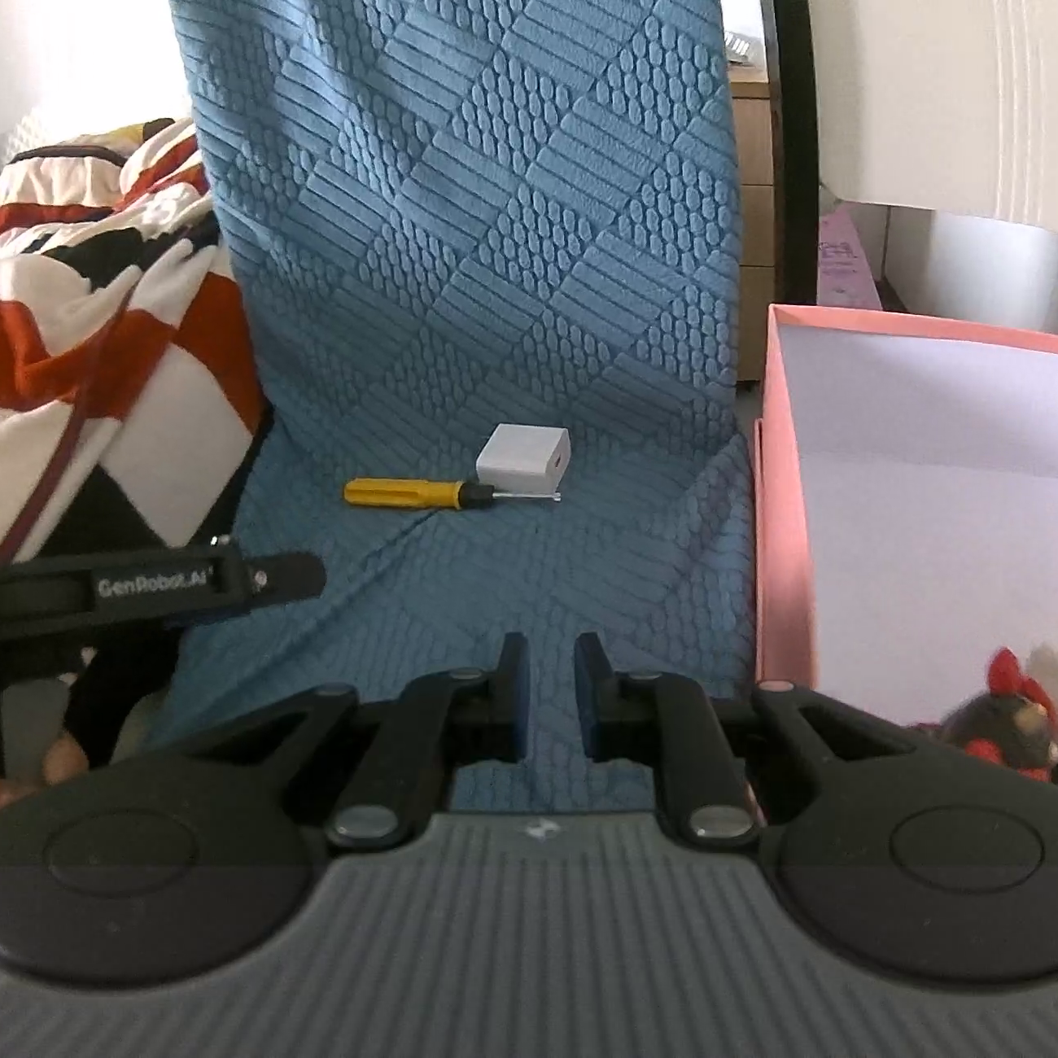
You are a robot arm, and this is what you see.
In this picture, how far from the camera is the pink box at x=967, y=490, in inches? 13.1 in
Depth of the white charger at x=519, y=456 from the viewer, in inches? 15.3 in
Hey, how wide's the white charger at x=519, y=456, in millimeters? 59 mm
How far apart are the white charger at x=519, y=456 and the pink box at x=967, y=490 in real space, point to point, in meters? 0.303 m
